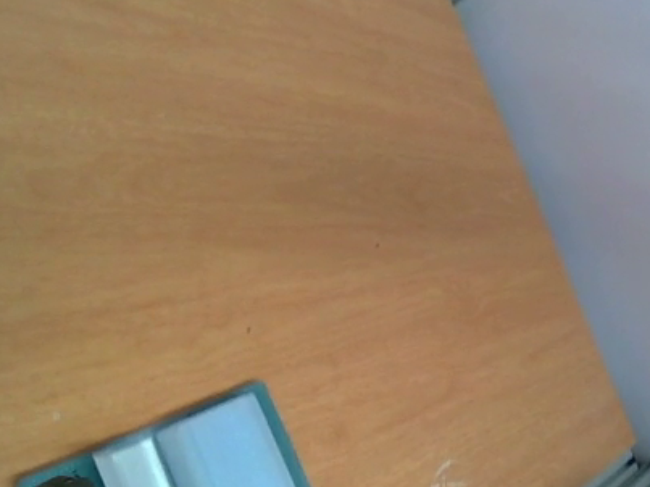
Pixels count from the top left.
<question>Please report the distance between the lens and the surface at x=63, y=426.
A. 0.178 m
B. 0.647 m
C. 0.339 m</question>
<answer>C</answer>
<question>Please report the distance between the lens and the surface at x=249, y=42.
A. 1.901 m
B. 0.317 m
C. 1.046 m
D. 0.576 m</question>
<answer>D</answer>
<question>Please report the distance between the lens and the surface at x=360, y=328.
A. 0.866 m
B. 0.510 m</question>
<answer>B</answer>
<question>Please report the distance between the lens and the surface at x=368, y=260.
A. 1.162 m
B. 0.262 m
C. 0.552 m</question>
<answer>C</answer>
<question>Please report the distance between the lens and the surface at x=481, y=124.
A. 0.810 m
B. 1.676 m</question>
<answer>A</answer>
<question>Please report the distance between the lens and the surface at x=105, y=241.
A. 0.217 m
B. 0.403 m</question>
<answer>B</answer>
